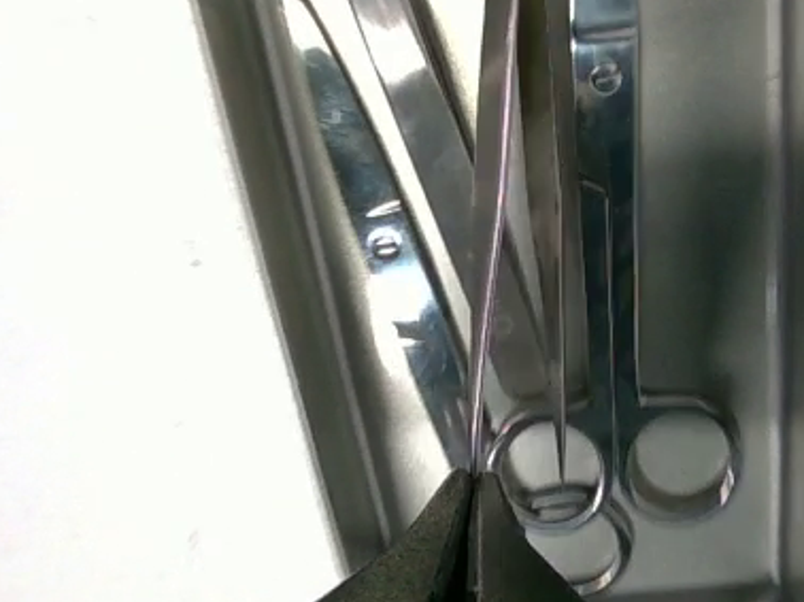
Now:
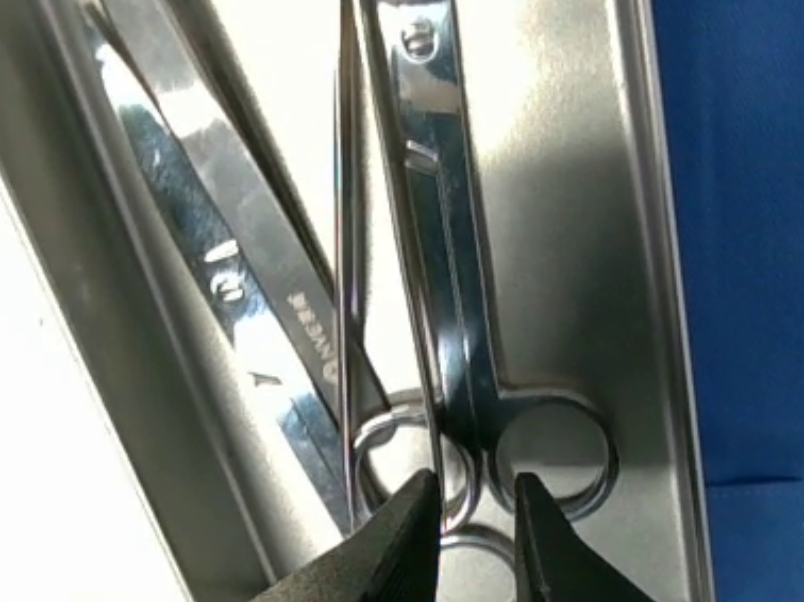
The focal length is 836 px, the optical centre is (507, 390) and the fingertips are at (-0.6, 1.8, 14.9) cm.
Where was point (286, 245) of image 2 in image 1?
[468, 204]
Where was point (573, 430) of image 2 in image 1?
[699, 433]
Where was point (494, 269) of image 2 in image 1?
[645, 277]
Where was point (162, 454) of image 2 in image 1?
[316, 397]
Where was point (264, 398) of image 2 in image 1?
[404, 350]
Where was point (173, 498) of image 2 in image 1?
[325, 444]
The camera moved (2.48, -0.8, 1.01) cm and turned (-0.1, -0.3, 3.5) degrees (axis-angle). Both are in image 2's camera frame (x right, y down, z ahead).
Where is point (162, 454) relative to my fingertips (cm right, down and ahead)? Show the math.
Match in image 1: (316, 397)
Lens distortion: small
Corrected for the turn = (316, 397) rotated by (0.1, 0.3, -3.5) degrees = (321, 407)
Parallax in x = 321 − 162 = 159 px
Pixels from centre = 321 − 507 = -186 px
Depth = (focal length × move right − pixels from centre × move ahead) / parallax = (836 × 2.48 − (-186) × 1.01) / 159 = (2073.28 − (-187.86)) / 159 = 2261.14 / 159 = 14.2 cm
Right of the camera = (x − centre x) × depth / focal length = (162 − 507) × 14.2 / 836 = -5.9 cm
Down from the camera = (y − centre y) × depth / focal length = (454 − 390) × 14.2 / 836 = 1.1 cm
Offset = (right, down, depth) − fingertips = (-5.9, 1.1, 14.2) − (-0.6, 1.8, 14.9) = (-5.3, -0.7, -0.7) cm
Is that point where the fingertips would close? no
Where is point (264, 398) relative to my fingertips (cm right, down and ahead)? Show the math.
Match in image 1: (404, 350)
Lens distortion: small
Corrected for the turn = (404, 350) rotated by (0.1, 0.3, -3.5) degrees = (406, 355)
Parallax in x = 406 − 264 = 142 px
Pixels from centre = 406 − 507 = -101 px
Depth = (focal length × move right − pixels from centre × move ahead) / parallax = (836 × 2.48 − (-101) × 1.01) / 142 = (2073.28 − (-102.01)) / 142 = 2175.29 / 142 = 15.3 cm
Right of the camera = (x − centre x) × depth / focal length = (264 − 507) × 15.3 / 836 = -4.4 cm
Down from the camera = (y − centre y) × depth / focal length = (398 − 390) × 15.3 / 836 = 0.1 cm
Offset = (right, down, depth) − fingertips = (-4.4, 0.1, 15.3) − (-0.6, 1.8, 14.9) = (-3.8, -1.7, 0.4) cm
Is that point where the fingertips would close? maybe
